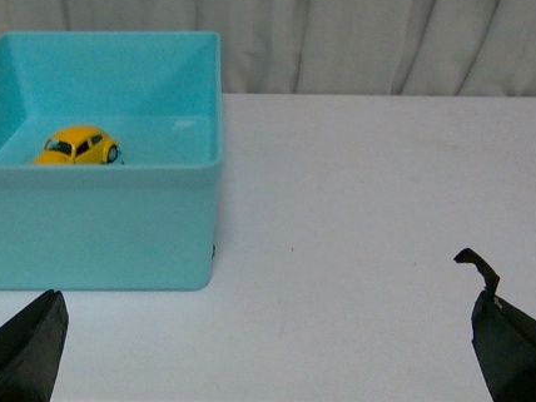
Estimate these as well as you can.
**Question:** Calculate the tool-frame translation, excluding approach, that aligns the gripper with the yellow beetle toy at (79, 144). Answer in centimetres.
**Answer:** Shift 13.9 cm to the left and 13.7 cm down.

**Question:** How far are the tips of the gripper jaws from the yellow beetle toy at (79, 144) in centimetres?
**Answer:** 41.6 cm away.

